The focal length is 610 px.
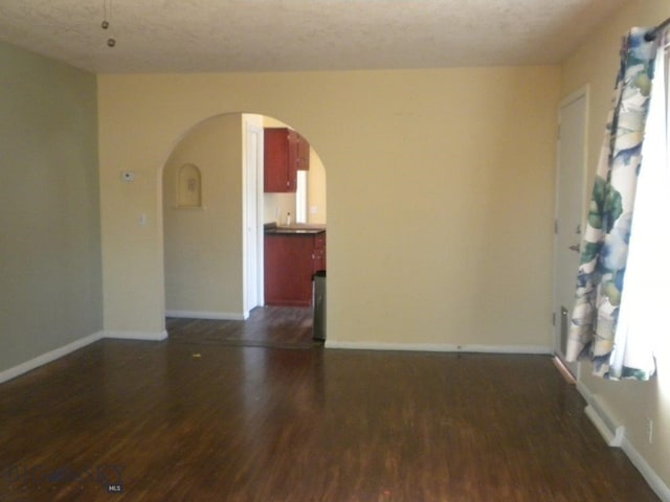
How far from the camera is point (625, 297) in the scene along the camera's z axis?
2.80 meters

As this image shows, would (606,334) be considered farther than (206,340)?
No

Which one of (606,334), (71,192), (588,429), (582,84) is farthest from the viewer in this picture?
(71,192)

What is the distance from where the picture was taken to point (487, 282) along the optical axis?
5246 mm

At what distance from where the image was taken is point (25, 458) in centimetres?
316

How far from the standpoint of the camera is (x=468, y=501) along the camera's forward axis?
2760 mm

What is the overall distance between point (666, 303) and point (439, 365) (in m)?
2.36

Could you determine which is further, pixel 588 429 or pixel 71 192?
pixel 71 192

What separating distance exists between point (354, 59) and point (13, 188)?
109 inches

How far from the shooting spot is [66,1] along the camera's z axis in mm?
3475

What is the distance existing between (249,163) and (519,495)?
4.82 metres

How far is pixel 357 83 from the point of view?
5.21 m

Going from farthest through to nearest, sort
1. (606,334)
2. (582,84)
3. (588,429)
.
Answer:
(582,84), (588,429), (606,334)

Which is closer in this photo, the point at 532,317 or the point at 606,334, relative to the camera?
the point at 606,334

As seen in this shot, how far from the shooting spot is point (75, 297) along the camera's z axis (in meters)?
5.31

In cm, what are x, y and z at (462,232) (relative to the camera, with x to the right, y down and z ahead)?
(110, -16, 523)

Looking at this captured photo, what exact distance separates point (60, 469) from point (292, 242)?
457 cm

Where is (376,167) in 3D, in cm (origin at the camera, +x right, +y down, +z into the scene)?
(36, -72, 527)

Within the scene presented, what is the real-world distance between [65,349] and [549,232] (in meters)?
4.22

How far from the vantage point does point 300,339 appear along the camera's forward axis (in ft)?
18.9

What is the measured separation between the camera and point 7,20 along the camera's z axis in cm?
382

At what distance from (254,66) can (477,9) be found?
2.12 meters

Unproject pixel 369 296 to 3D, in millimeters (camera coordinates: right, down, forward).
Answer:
(302, 404, 5383)
